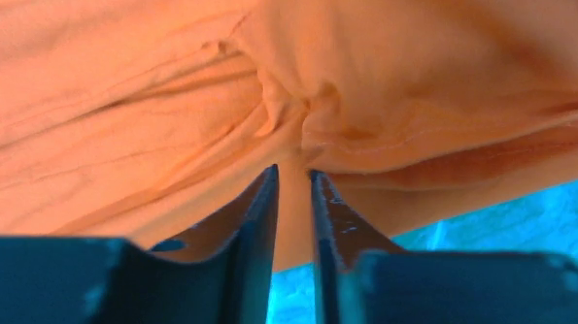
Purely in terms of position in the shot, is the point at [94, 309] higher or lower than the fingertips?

lower

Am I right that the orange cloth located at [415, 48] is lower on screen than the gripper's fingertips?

no

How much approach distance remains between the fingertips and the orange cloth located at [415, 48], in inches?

about 1.6 in

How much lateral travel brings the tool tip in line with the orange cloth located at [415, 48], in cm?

4.7 cm right

